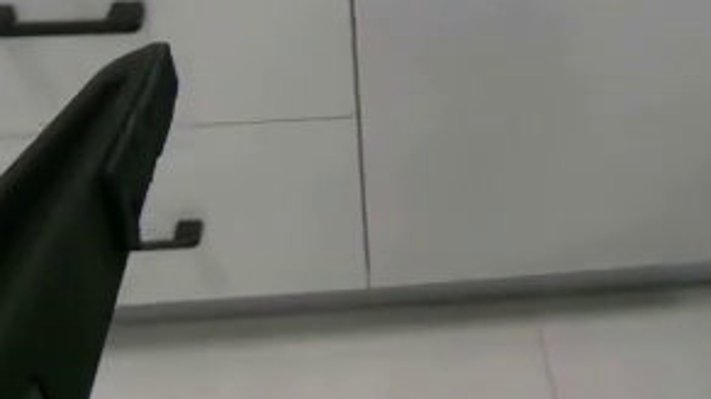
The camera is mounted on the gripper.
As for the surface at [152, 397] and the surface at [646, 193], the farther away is the surface at [152, 397].
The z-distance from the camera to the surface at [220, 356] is 831 mm.
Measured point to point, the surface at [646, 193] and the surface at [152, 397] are 501 mm apart.
